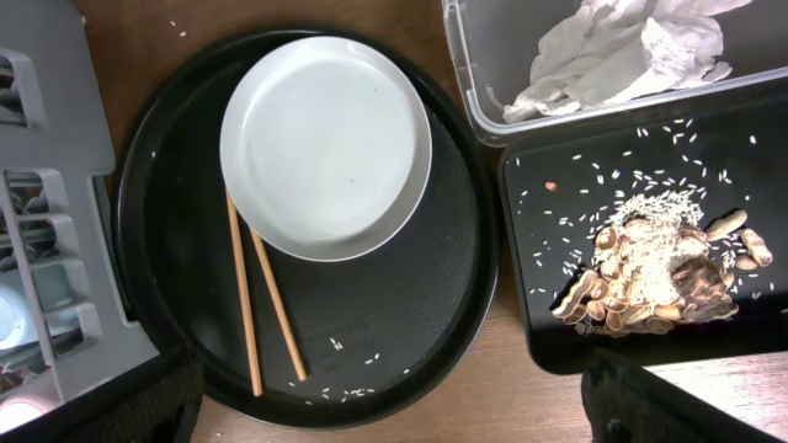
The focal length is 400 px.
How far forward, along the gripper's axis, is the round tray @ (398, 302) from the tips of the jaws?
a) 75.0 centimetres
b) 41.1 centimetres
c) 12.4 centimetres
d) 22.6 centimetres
d) 22.6 centimetres
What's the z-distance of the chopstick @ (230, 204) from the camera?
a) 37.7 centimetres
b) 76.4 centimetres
a) 37.7 centimetres
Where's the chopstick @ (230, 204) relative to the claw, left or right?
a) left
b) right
a) left
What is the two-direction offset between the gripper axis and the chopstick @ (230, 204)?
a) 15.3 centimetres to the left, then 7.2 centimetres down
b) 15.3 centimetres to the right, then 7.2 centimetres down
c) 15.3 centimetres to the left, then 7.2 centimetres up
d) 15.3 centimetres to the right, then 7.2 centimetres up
a) 15.3 centimetres to the left, then 7.2 centimetres down
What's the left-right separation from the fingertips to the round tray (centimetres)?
0.5 centimetres to the right
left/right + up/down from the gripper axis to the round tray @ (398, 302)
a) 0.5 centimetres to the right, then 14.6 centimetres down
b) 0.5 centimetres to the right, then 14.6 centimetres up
a) 0.5 centimetres to the right, then 14.6 centimetres down
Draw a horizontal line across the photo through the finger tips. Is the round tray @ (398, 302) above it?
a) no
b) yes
b) yes
